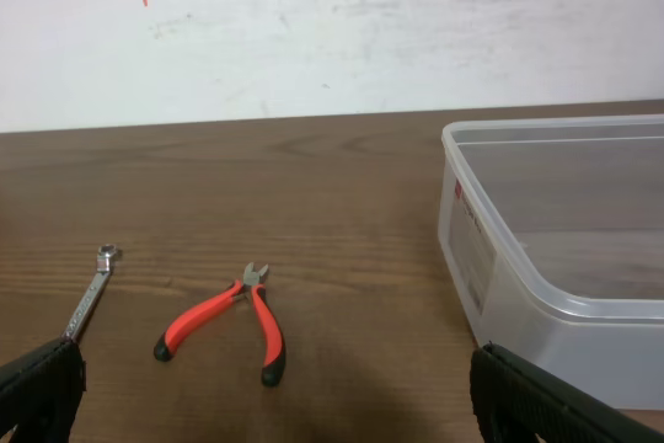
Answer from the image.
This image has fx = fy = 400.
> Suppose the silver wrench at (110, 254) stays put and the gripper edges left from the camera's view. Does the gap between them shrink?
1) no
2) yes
2
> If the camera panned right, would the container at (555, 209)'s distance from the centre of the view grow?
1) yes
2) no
2
